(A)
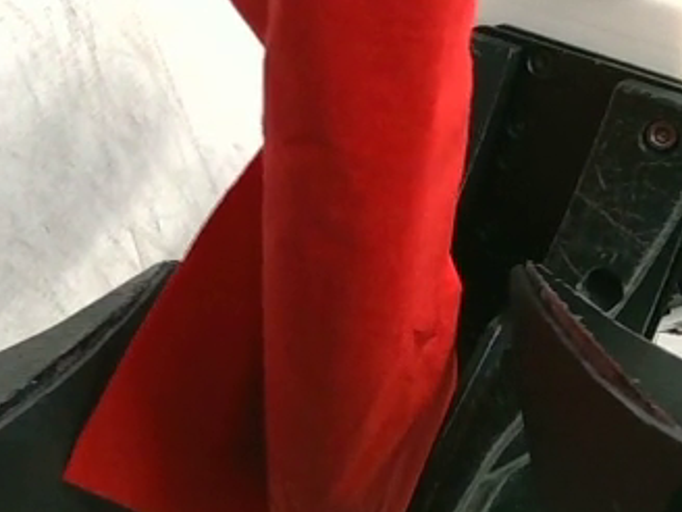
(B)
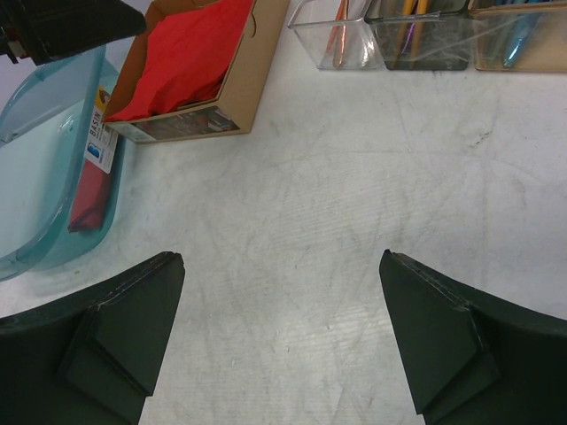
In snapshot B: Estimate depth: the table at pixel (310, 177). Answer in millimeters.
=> 337 millimeters
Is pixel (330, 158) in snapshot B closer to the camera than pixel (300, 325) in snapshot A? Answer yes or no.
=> no
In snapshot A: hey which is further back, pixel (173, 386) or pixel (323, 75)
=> pixel (173, 386)
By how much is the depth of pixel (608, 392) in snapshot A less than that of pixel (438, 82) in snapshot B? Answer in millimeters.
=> 220 millimeters
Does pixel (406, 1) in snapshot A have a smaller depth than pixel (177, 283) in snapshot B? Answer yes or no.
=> yes
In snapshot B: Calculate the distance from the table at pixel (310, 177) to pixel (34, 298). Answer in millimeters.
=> 434 millimeters
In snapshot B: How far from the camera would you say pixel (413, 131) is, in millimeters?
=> 302 millimeters
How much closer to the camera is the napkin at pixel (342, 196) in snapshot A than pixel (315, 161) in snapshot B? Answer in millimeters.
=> 265 millimeters
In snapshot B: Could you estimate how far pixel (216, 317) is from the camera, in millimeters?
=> 327 millimeters
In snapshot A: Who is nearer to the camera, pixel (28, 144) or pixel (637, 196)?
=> pixel (637, 196)
